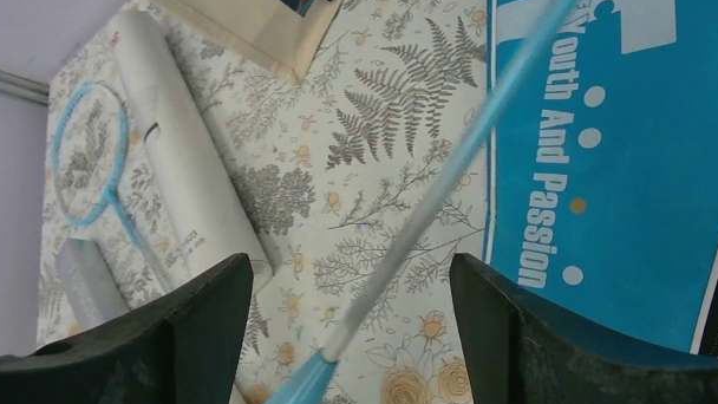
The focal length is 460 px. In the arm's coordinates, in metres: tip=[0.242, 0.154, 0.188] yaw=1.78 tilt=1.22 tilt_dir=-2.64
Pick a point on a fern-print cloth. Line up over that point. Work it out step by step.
Fern-print cloth: pixel (331, 156)
Spot straight below the gripper: (528, 292)
Error right in the picture ≈ -0.152 m
Error up in the picture ≈ 0.122 m
Picture right, in the arm's axes = (cos(yaw), sin(yaw)) = (cos(1.78), sin(1.78)) = (-0.208, 0.978)
Picture up, in the arm's axes = (-sin(yaw), cos(yaw)) = (-0.978, -0.208)
Move = error right × picture right + error up × picture up = -0.152 × (-0.208, 0.978) + 0.122 × (-0.978, -0.208) = (-0.088, -0.174) m
New position = tip + move = (0.242, 0.154) + (-0.088, -0.174) = (0.154, -0.020) m
Length of the move = √((-0.088)² + (-0.174)²) = 0.195 m
Already lined up (within 0.02 m)? 0.195 ≥ 0.02, so no
